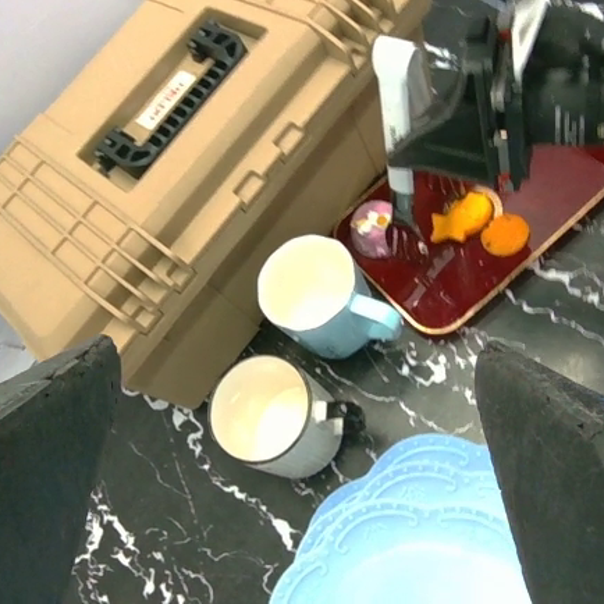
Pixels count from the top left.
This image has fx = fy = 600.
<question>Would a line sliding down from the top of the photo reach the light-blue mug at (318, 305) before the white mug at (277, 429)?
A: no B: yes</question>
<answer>B</answer>
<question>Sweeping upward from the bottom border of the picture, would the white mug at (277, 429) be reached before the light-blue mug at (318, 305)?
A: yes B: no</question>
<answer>A</answer>
